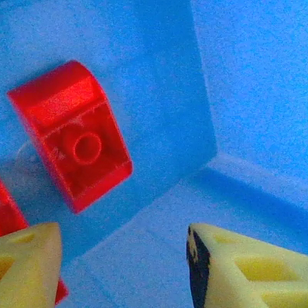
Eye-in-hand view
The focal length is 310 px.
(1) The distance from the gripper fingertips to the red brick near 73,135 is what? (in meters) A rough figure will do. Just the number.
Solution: 0.05
